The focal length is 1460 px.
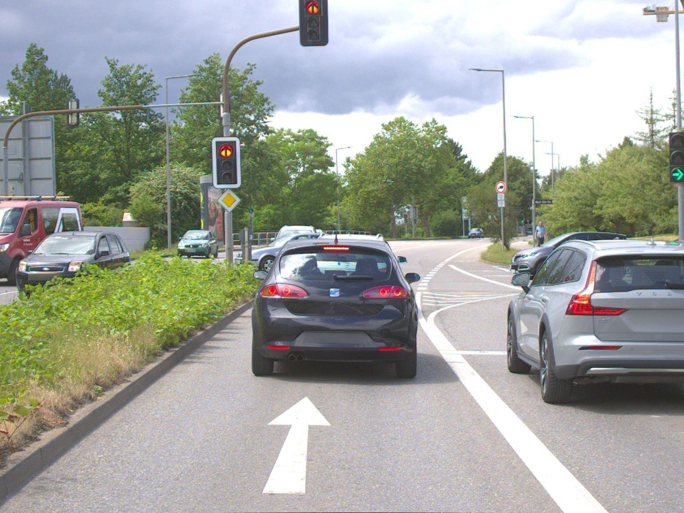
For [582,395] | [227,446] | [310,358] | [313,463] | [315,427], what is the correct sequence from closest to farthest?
[313,463] < [227,446] < [315,427] < [582,395] < [310,358]

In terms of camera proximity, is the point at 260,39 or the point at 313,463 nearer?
the point at 313,463

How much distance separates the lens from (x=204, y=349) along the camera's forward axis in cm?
1837

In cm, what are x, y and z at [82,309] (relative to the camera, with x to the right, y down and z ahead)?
(-322, 66, 1814)

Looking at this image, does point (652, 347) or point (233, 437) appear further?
point (652, 347)

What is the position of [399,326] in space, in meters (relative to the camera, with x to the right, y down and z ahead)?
(0.57, 0.69, 14.49)

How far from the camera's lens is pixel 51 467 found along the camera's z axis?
919 cm

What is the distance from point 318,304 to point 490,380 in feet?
7.35

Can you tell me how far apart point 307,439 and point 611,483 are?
2.64 metres

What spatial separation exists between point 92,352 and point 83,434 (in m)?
3.91

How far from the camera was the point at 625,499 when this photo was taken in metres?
8.71

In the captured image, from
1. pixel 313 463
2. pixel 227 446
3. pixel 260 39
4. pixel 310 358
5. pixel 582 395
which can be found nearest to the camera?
pixel 313 463

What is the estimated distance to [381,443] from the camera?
11.0 m

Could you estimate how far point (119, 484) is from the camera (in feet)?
29.8

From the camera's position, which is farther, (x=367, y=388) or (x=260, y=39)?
(x=260, y=39)

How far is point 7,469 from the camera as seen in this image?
28.0ft

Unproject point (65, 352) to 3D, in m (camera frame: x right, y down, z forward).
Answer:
(-2.50, 0.86, 13.24)

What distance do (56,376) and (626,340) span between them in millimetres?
4655

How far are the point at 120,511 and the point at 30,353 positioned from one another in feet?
14.6

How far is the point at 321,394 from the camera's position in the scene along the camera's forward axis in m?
13.9

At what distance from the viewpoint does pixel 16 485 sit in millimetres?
8415

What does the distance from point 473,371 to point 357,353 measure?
2.61 m

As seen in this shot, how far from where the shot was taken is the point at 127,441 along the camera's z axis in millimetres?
10830
